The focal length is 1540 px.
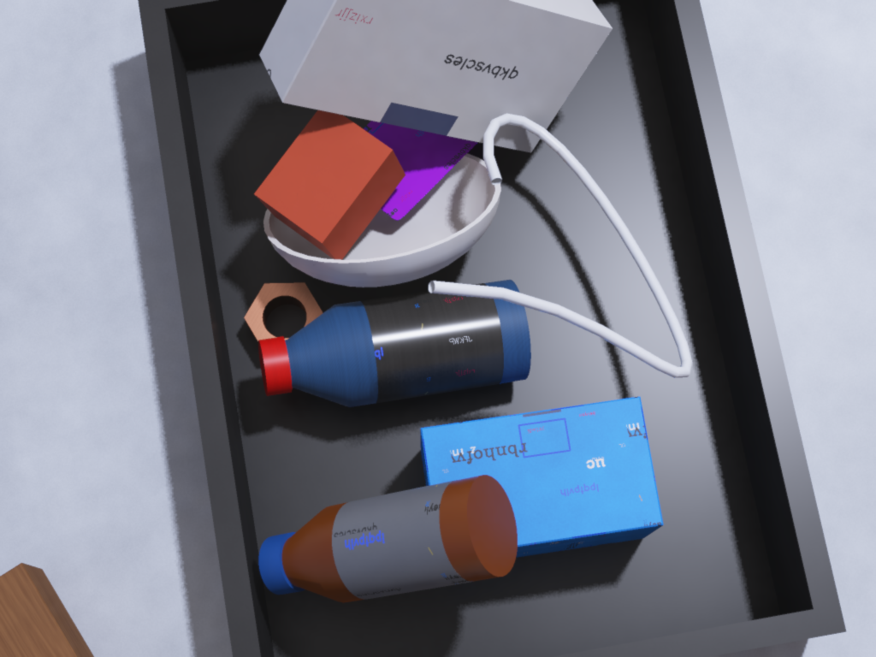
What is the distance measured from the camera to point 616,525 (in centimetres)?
77.1

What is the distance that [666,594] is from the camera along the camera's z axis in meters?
0.836

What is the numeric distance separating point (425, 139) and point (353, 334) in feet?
0.438

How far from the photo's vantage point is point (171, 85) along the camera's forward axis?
0.824 m

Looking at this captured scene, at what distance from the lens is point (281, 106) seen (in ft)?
2.945

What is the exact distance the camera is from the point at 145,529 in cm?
84.5

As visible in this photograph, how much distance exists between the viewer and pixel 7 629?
0.787 m

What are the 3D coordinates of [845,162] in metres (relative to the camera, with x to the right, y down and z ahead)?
(0.237, -0.097, 0.896)

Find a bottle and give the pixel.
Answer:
(397,543)

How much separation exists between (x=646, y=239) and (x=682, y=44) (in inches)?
4.45

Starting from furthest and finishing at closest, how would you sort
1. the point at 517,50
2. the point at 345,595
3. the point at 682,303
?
the point at 682,303, the point at 517,50, the point at 345,595

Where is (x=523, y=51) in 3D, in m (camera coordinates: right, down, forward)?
(0.044, -0.144, 0.803)

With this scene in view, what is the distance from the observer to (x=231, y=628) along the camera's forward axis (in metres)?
0.760

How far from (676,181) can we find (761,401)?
0.514 feet

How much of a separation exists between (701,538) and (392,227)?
24.2 cm

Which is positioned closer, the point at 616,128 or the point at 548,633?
the point at 548,633

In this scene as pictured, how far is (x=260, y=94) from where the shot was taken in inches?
35.40

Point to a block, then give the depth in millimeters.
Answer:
[331,182], 793 millimeters

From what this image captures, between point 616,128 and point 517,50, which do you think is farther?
point 616,128
